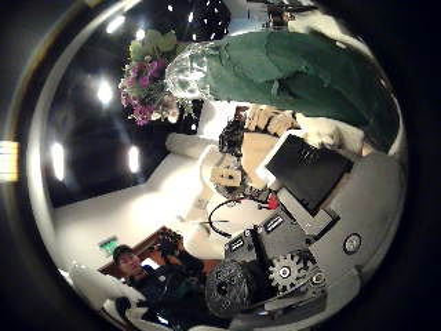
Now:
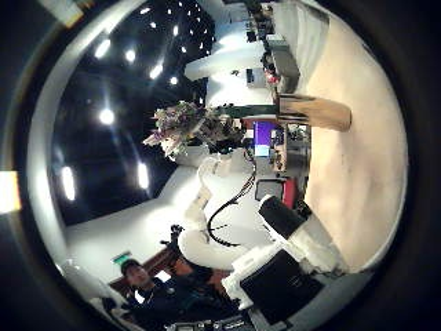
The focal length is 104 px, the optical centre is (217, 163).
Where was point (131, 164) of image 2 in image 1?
[122, 146]
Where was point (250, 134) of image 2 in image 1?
hidden
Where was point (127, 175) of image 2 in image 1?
[117, 158]
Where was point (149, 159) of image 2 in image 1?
[141, 143]
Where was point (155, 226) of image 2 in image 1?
[142, 212]
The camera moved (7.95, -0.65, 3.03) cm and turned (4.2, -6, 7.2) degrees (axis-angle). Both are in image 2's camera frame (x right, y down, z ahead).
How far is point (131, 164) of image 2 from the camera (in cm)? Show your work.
Same point in image 1: (122, 146)
Lens distortion: too large to triangulate
Depth by eye ≈ 243.0 cm
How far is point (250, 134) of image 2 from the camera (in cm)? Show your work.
Same point in image 1: hidden, so can't triangulate
Depth by eye ≈ 403.2 cm
